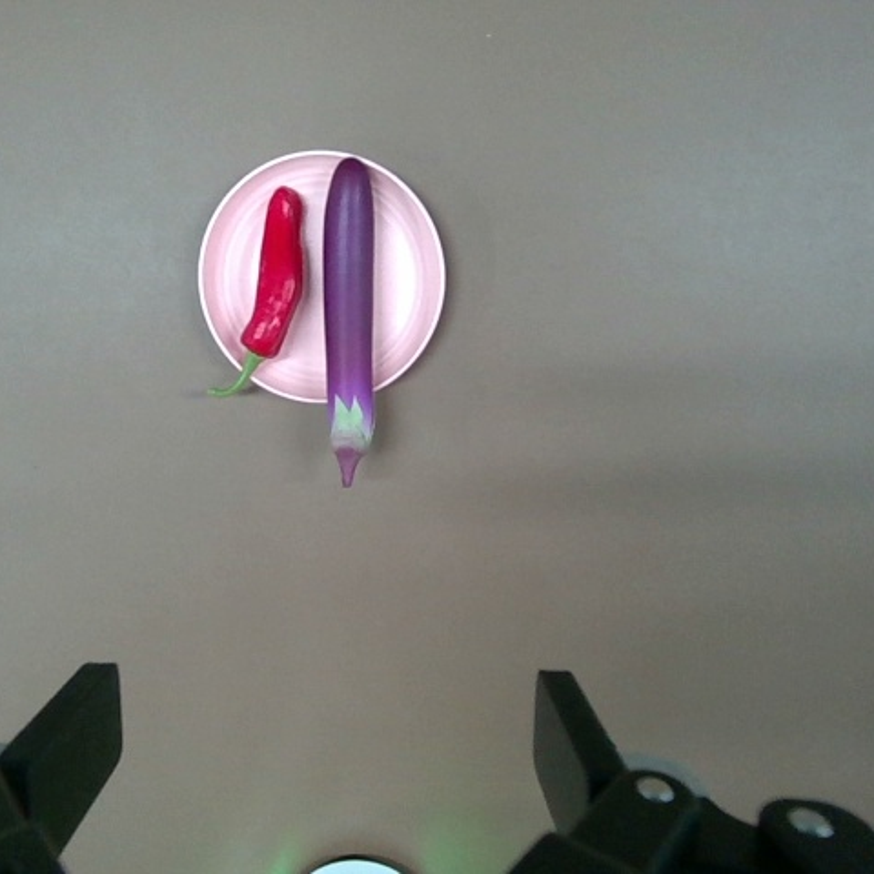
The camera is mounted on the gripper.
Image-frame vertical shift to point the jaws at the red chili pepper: Up
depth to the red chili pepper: 546 mm
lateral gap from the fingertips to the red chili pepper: Left by 62 mm
